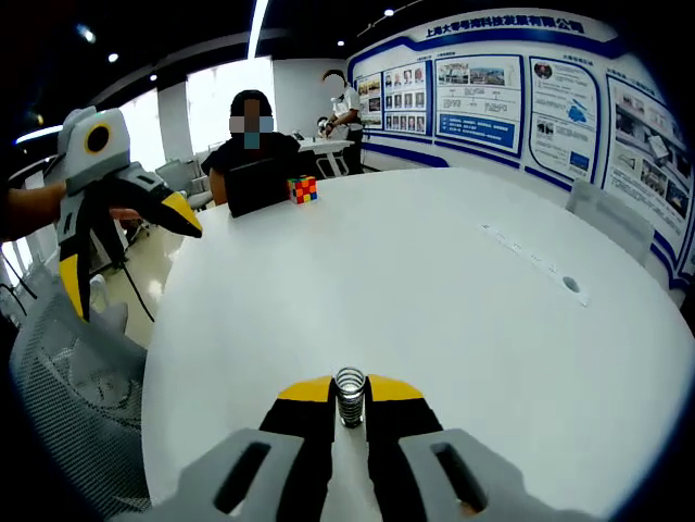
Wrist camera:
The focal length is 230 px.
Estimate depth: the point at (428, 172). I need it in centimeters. 77.7 centimetres
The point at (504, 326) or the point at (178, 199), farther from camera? The point at (504, 326)
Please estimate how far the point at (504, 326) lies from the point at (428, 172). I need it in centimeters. 72.3 centimetres
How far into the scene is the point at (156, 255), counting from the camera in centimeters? 195.0 centimetres
